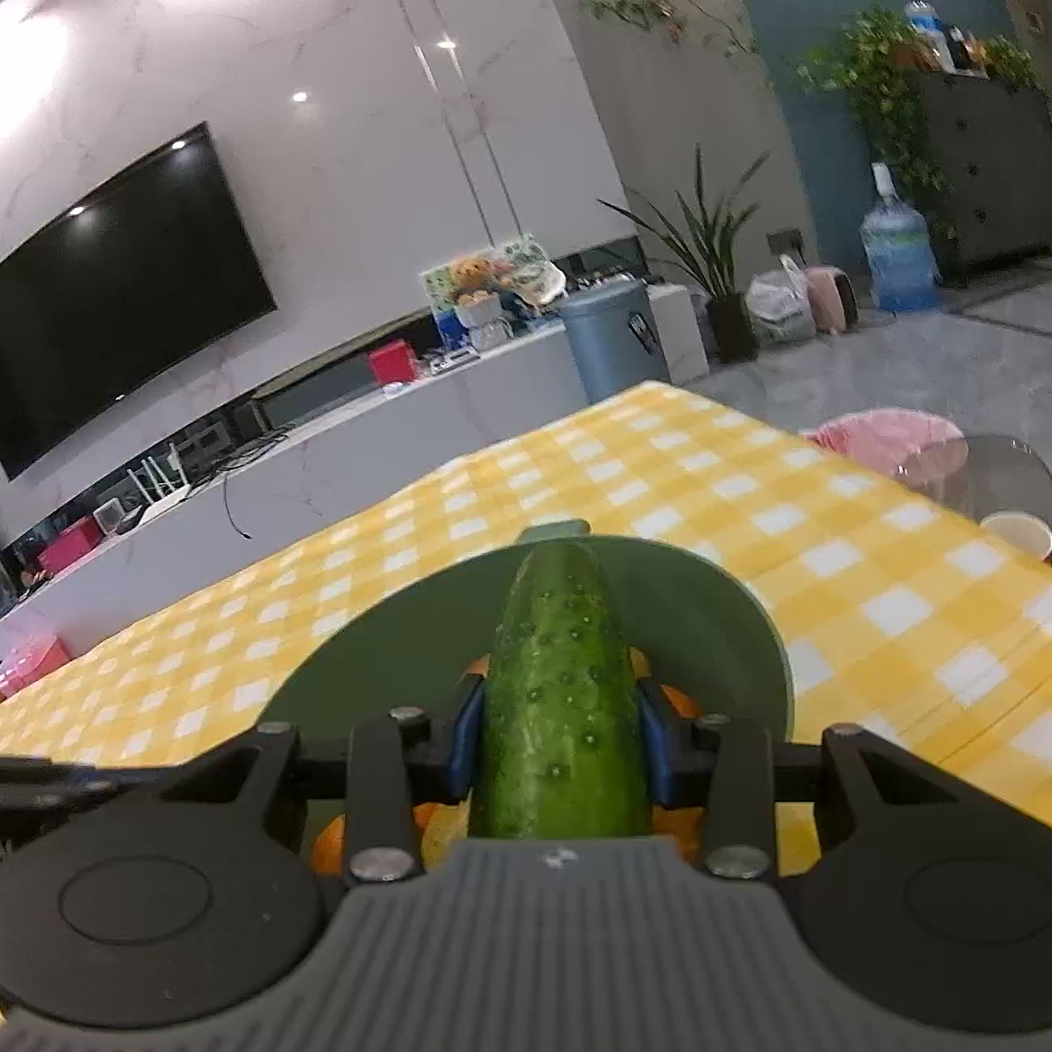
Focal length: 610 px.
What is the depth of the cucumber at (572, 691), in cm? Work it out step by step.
Real span ≈ 2.9 cm
Edge pixels: (486, 691), (636, 691)
Span in pixels = 636 − 486 = 150 px
Distance = focal length × real span / span in pixels = 610 × 2.9 / 150 = 11.8 cm
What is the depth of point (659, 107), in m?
1.72
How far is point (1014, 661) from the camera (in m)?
0.20
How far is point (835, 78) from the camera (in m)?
1.66
